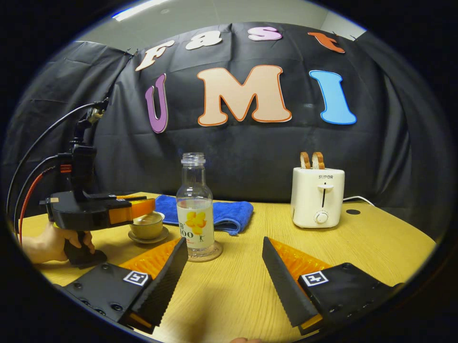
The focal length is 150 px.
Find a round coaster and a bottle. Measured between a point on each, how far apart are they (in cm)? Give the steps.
Round coaster: pixel (161, 237), depth ≈ 27.2 cm
Bottle: pixel (193, 196), depth ≈ 22.4 cm
Difference across the image ≈ 14.2 cm
Depth difference = 27.2 − 22.4 = 4.8 cm
Total distance = √(difference across the image² + depth difference²) = √(14.2² + 4.8²) = 15.0 cm
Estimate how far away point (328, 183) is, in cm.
29.2
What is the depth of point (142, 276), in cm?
6.1
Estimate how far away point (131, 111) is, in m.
0.705
